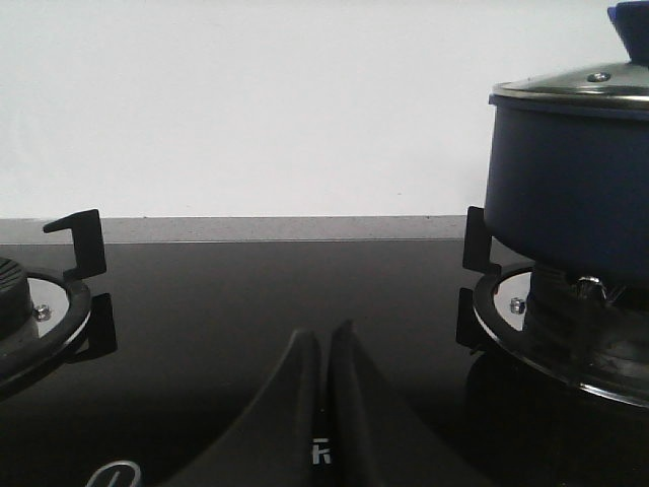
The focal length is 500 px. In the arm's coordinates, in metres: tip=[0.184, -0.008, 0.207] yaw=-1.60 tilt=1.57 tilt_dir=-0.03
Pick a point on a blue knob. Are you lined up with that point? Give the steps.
Blue knob: pixel (632, 35)
Where the gripper would land if lowered vertically: below the image
Gap right in the image ≈ 0.169 m
Gap up in the image ≈ 0.191 m
Image right, in the arm's axes = (cos(yaw), sin(yaw)) = (cos(-1.60), sin(-1.60)) = (-0.029, -1.000)
Image up, in the arm's axes = (-sin(yaw), cos(yaw)) = (1.000, -0.029)
Move = gap right * image right + gap up * image up = 0.169 * (-0.029, -1.000) + 0.191 * (1.000, -0.029) = (0.186, -0.175) m
New position = tip + move = (0.184, -0.008) + (0.186, -0.175) = (0.370, -0.183) m
Length of the move = sqrt(0.186^2 + (-0.175)^2) = 0.255 m
Lined up (within 0.02 m)? 0.255 >= 0.02, so no
